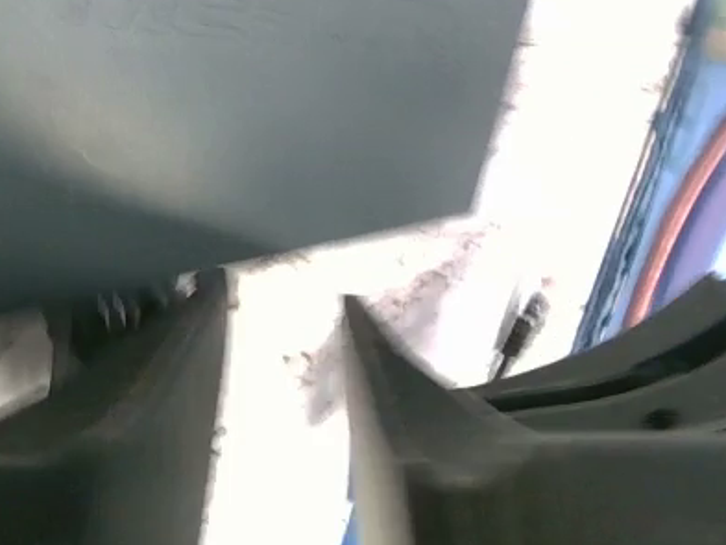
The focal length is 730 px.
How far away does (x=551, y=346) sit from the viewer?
1.325 ft

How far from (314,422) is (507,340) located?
0.14 meters

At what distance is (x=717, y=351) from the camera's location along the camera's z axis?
0.666ft

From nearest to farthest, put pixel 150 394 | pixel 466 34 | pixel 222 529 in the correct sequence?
pixel 150 394 < pixel 466 34 < pixel 222 529

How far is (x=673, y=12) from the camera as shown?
33.6 centimetres

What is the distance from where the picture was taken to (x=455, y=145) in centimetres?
18.0

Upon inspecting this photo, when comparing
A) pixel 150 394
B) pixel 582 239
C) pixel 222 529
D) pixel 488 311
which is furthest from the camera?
pixel 582 239

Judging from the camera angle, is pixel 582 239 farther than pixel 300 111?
Yes

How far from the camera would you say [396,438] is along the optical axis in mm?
78

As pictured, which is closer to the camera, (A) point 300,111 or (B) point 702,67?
(A) point 300,111

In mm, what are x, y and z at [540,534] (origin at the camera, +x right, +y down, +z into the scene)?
(9, 13, 39)

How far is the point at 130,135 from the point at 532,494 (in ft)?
0.27

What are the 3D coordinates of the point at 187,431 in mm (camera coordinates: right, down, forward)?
(-29, 26, 118)

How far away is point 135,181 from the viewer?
0.350ft

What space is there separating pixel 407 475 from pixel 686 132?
393 millimetres

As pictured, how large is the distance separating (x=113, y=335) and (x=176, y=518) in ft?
0.12

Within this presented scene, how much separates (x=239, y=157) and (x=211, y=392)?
0.163ft

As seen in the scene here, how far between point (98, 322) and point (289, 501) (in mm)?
139

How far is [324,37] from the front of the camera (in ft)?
0.41

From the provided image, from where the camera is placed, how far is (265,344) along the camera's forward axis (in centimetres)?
19.7

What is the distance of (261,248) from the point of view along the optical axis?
13.8 cm

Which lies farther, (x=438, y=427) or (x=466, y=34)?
(x=466, y=34)

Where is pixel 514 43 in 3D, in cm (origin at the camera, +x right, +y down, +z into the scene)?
(3.7, -5.7, 17.9)
